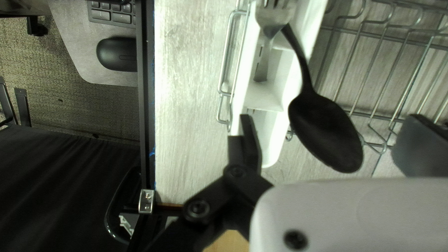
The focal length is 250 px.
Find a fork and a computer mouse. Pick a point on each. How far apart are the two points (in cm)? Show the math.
Fork: at (272, 19), depth: about 17.0 cm
Computer mouse: at (117, 54), depth: about 48.5 cm
Offset in the image plane: about 24.4 cm
Depth offset = 48.5 - 17.0 = 31.5 cm
Straight-line distance = sqrt(offset in the image plane^2 + depth offset^2) = sqrt(24.4^2 + 31.5^2) = 39.8 cm
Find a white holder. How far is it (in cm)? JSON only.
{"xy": [264, 98], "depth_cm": 23.4}
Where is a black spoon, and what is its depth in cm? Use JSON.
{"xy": [324, 130], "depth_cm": 15.2}
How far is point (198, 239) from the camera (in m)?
0.091
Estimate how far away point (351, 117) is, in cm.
31.9
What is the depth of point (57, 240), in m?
0.760
